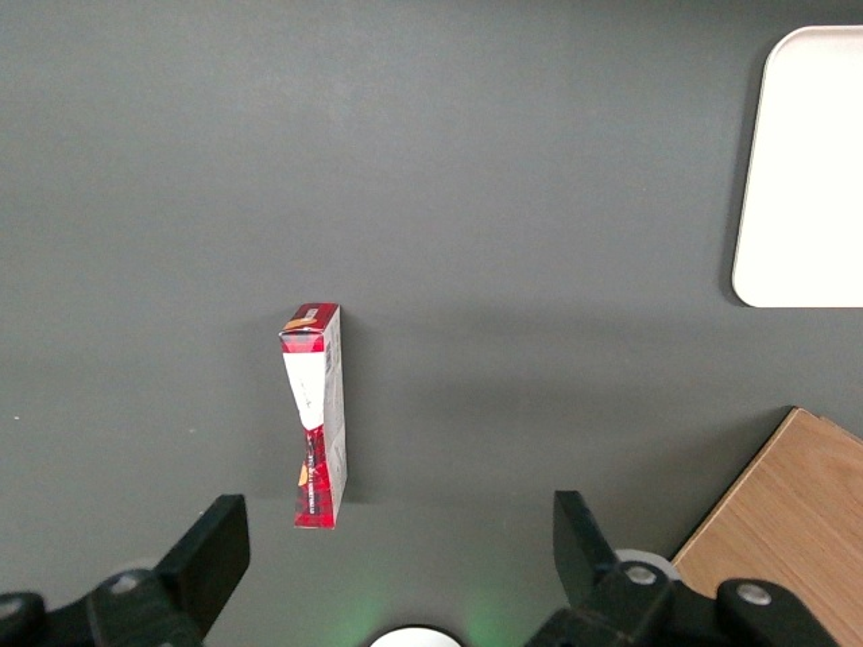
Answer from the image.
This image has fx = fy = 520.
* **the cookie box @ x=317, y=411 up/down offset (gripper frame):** down by 76 mm
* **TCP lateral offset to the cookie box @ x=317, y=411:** left by 96 mm
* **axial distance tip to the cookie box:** 316 mm
